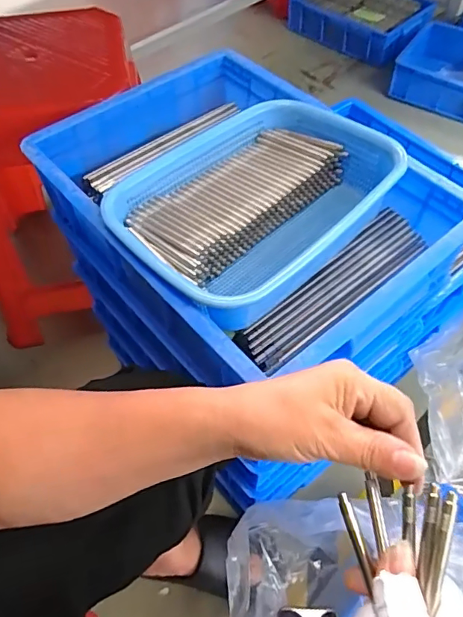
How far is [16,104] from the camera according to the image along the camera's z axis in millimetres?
635

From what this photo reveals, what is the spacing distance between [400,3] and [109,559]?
6.214 feet

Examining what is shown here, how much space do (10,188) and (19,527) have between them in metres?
0.819

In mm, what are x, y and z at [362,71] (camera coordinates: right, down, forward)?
(404, -731, 1494)

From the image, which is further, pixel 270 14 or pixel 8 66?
pixel 270 14

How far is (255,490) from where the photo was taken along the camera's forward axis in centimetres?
61.2

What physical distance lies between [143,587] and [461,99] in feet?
4.618

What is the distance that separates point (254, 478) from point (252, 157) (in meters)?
0.394

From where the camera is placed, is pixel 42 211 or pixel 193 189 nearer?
pixel 193 189

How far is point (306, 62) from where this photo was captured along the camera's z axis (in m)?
1.596

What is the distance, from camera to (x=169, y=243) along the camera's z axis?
0.465 m

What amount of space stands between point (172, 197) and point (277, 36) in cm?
133.4

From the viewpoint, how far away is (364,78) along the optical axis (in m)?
1.485

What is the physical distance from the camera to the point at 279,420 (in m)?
0.286

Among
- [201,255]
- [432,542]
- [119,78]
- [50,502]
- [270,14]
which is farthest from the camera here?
[270,14]

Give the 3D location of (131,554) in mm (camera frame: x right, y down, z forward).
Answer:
(-84, 207, 407)

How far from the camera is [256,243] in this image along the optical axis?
0.526m

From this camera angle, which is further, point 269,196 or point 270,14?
point 270,14

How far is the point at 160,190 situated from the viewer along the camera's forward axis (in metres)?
0.511

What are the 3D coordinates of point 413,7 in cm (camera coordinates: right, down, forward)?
(62.0, -102.7, 165.2)

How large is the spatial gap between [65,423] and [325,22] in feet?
5.479

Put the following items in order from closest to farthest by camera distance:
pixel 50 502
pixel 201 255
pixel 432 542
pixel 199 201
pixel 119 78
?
pixel 432 542 < pixel 50 502 < pixel 201 255 < pixel 199 201 < pixel 119 78

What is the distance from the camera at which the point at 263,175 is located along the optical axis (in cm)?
54.6
